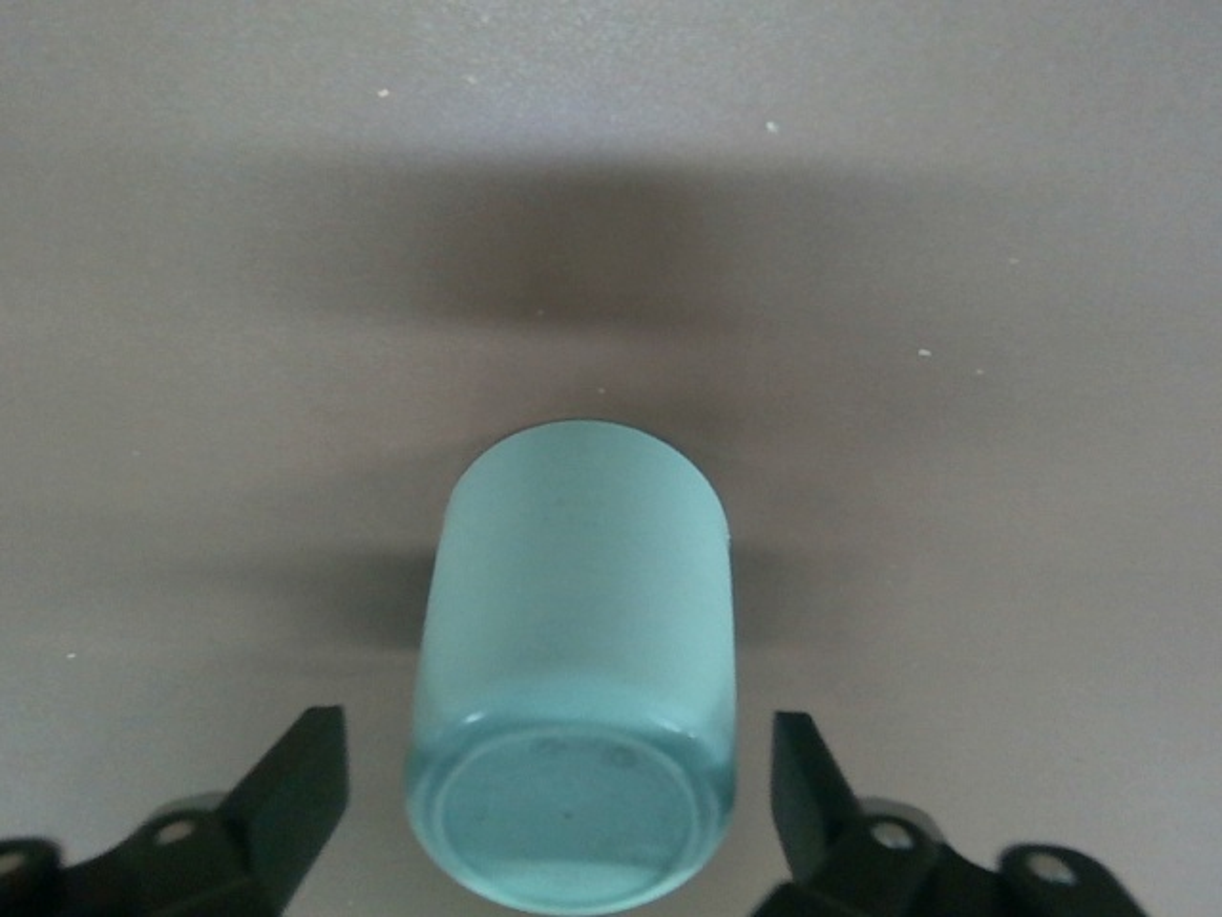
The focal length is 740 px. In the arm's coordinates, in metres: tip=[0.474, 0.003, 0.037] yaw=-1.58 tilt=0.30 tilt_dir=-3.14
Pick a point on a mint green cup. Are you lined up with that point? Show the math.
Mint green cup: at (575, 669)
Going straight down, the gripper lands at: (567, 730)
Gap right in the image ≈ 0.005 m
Gap up in the image ≈ 0.044 m
Image right, in the arm's axes = (cos(yaw), sin(yaw)) = (cos(-1.58), sin(-1.58)) = (-0.009, -1.000)
Image up, in the arm's axes = (-sin(yaw), cos(yaw)) = (1.000, -0.009)
Move = gap right * image right + gap up * image up = 0.005 * (-0.009, -1.000) + 0.044 * (1.000, -0.009) = (0.044, -0.005) m
Goal = tip + move = (0.474, 0.003) + (0.044, -0.005) = (0.518, -0.002) m
Distance to move = sqrt(0.044^2 + (-0.005)^2) = 0.044 m
Lined up (within 0.02 m)? 0.044 >= 0.02, so no
